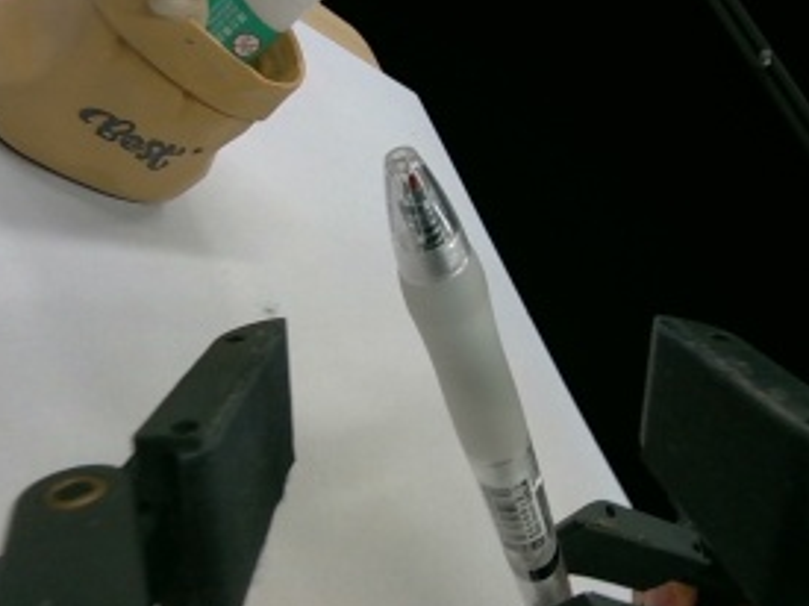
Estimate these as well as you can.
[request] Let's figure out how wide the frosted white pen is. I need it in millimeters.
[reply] 10 mm.
